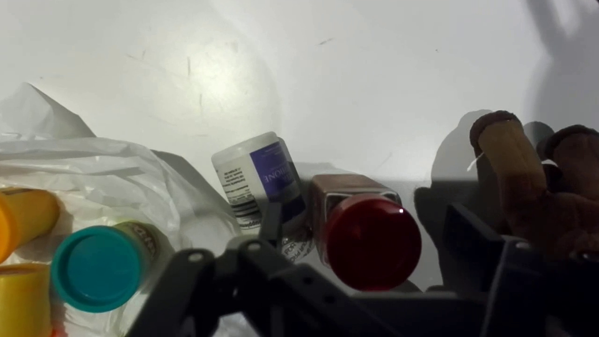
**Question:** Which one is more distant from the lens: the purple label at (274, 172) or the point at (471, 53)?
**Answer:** the point at (471, 53)

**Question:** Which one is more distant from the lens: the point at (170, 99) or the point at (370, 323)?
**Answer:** the point at (170, 99)

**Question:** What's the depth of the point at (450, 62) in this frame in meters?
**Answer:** about 0.254 m

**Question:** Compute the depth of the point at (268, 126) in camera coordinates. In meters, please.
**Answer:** about 0.253 m

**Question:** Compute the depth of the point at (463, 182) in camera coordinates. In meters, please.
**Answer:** about 0.264 m

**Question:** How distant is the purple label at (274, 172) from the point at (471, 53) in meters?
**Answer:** about 0.172 m

